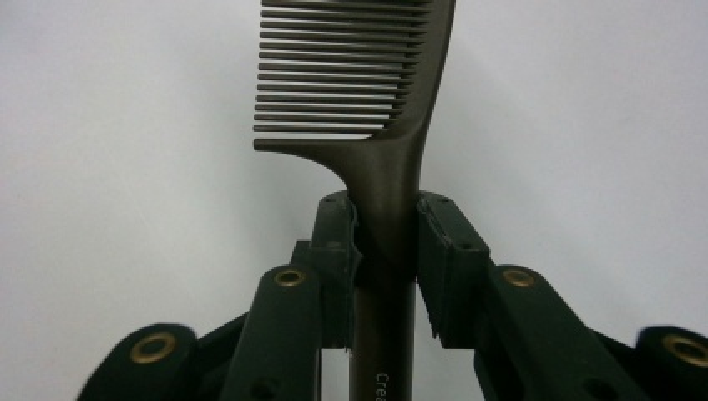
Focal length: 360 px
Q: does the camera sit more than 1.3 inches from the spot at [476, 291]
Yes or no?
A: yes
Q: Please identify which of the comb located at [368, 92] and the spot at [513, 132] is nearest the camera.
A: the comb located at [368, 92]
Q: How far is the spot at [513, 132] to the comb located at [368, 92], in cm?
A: about 11.9 centimeters
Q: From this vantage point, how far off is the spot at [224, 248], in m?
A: about 0.160 meters
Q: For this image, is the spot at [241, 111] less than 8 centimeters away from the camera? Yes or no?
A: no
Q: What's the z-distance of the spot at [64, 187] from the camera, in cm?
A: about 16.4 centimeters
